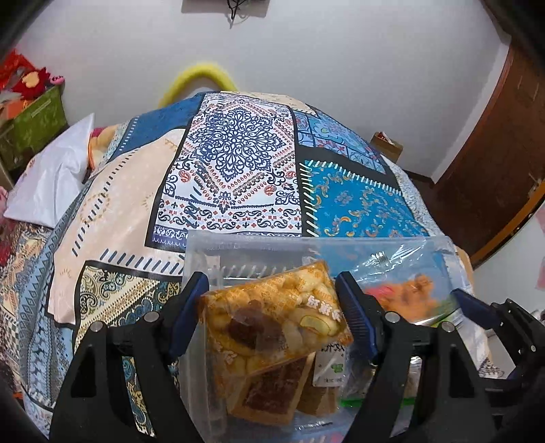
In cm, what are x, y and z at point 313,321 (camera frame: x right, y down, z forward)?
(2.0, 4.9, 9.1)

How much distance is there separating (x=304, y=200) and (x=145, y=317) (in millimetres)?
212

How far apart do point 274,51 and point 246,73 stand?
19.3 cm

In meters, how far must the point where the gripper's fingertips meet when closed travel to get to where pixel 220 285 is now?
0.07

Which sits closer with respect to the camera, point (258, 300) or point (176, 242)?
point (258, 300)

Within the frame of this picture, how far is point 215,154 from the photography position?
256mm

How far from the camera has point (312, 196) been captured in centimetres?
25.5

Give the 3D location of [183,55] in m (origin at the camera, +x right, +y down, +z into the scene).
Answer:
(-0.447, -0.824, 0.733)

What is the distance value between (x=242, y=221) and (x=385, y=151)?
1126mm

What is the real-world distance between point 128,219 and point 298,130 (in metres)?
0.28

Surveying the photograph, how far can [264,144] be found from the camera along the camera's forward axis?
28.6 centimetres

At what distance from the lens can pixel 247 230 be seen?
8.58 inches

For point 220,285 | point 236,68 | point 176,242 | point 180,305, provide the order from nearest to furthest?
point 180,305 < point 220,285 < point 176,242 < point 236,68

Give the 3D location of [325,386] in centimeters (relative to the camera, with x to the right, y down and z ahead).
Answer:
(3.9, 12.2, 11.4)

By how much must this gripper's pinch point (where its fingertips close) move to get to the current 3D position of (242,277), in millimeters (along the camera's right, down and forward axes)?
(-28, 20, 61)

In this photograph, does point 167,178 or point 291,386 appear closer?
point 291,386

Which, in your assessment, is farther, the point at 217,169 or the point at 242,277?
the point at 217,169

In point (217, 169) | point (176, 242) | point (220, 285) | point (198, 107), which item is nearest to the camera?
point (220, 285)

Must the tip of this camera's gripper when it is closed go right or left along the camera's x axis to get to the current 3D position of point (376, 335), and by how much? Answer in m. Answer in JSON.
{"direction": "right", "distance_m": 0.040}

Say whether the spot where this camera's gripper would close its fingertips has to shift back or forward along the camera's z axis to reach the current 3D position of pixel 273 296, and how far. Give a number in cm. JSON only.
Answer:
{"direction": "back", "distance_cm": 3.5}

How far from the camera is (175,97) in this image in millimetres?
905

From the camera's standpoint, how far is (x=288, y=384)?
99 millimetres

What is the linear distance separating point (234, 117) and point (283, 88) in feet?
2.95

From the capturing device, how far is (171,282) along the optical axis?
18.1 cm

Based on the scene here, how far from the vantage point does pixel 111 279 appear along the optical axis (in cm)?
15.9

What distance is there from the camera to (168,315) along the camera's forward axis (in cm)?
7.3

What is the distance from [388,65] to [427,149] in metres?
0.92
